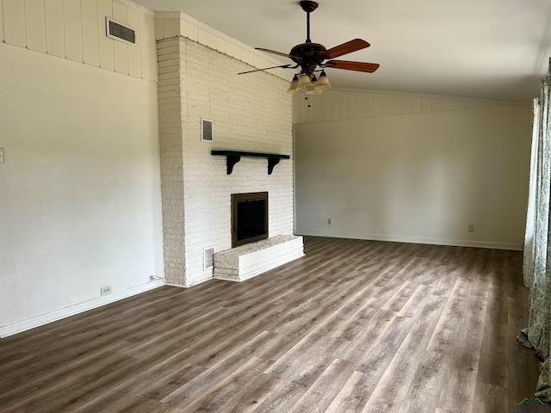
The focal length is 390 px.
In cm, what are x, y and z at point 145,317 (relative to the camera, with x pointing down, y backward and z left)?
(106, -370, 123)

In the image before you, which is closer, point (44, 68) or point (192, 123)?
point (44, 68)

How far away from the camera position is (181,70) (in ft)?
15.0

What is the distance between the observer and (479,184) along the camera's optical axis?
6.89m

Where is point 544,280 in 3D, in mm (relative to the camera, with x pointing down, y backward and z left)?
(535, -2799, -1934)

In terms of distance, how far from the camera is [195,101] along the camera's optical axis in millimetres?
4812

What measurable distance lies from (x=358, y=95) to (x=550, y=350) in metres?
6.20

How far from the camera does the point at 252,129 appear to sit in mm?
5914

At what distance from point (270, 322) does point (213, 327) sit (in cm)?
52

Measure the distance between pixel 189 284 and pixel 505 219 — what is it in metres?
5.48

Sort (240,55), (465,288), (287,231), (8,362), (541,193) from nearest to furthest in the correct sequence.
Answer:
1. (8,362)
2. (541,193)
3. (465,288)
4. (240,55)
5. (287,231)

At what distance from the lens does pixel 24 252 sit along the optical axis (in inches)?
134

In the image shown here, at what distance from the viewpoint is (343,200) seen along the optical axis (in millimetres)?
8094

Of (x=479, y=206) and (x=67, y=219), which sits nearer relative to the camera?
(x=67, y=219)

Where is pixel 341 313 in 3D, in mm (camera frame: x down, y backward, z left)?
(1030, -3742, -633)

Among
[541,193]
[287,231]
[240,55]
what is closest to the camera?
[541,193]

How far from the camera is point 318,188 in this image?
8.38m

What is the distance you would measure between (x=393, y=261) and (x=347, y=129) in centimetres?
313

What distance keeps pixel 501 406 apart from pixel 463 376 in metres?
0.34

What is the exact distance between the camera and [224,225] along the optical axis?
5352mm

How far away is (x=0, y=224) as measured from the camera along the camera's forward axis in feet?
10.6

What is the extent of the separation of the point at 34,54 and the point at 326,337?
3.52 meters

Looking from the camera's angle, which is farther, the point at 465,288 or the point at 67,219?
the point at 465,288
